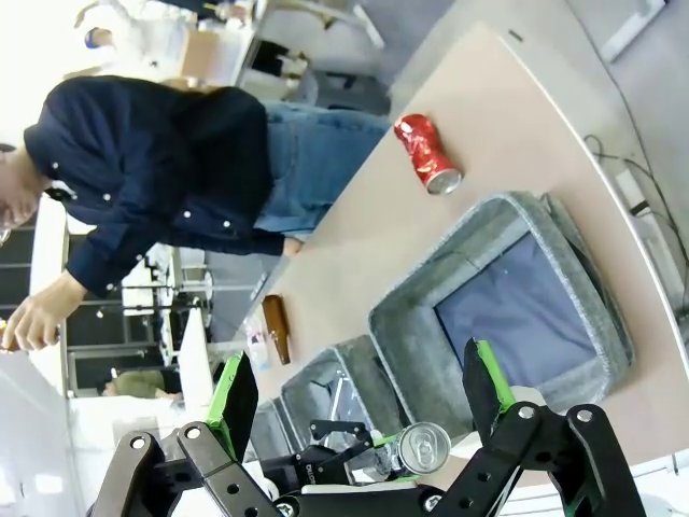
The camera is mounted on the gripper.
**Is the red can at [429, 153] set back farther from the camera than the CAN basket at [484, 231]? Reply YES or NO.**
YES

